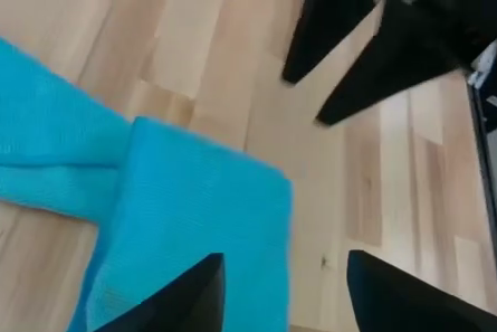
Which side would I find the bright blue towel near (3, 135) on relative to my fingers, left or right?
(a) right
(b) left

b

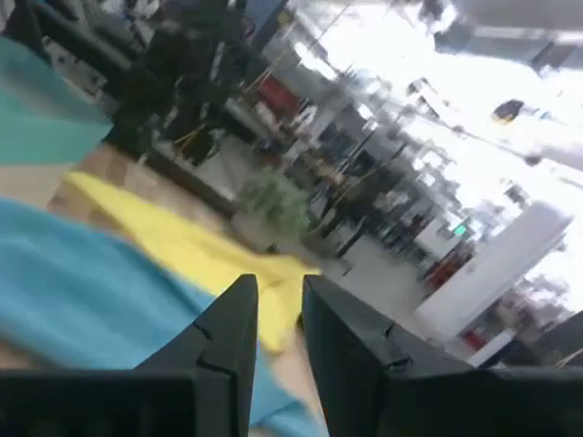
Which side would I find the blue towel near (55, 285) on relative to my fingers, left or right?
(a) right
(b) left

b

